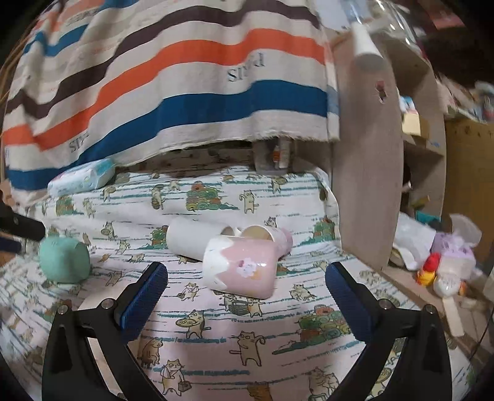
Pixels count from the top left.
Prompt: If you measured straight from the striped sheet at x=131, y=81 to the smaller pink-based cup at x=237, y=265 with a ruler, what would you get? (in meters)
Response: 0.468

Prompt: Give me the width of the smaller pink-based cup at x=237, y=265, please. (in meters)
Response: 0.094

Prompt: Given the smaller pink-based cup at x=237, y=265 and the white cup at x=187, y=236, return the one farther from the camera.
Response: white cup

